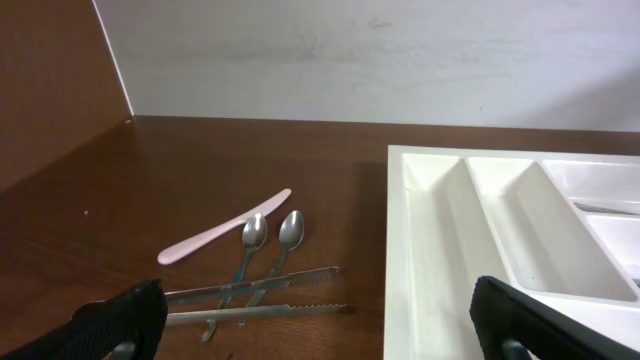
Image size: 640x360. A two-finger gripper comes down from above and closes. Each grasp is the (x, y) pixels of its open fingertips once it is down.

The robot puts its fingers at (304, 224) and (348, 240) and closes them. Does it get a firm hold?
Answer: No

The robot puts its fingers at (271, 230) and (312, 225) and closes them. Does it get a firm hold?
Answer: Yes

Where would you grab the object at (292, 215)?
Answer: [[277, 225], [309, 237]]

